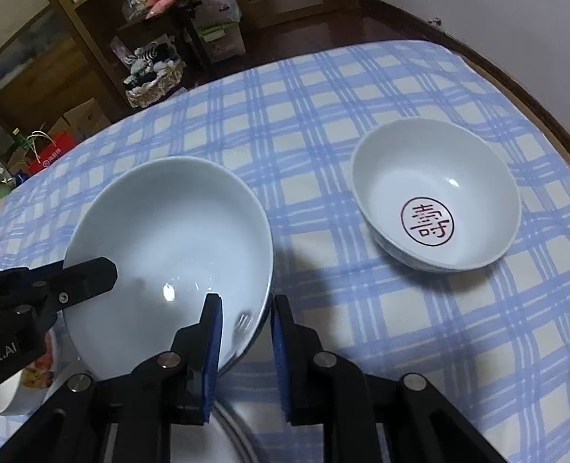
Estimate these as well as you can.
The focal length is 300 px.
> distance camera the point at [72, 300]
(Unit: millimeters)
109 mm from the camera.
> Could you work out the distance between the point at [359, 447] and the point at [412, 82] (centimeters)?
Approximately 34.7 cm.
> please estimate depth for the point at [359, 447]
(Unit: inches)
Looks like 1.9 in.
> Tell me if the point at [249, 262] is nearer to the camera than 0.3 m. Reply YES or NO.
YES
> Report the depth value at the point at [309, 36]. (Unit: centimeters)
142.3 cm or so.
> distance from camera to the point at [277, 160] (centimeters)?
Estimated at 26.1 cm.
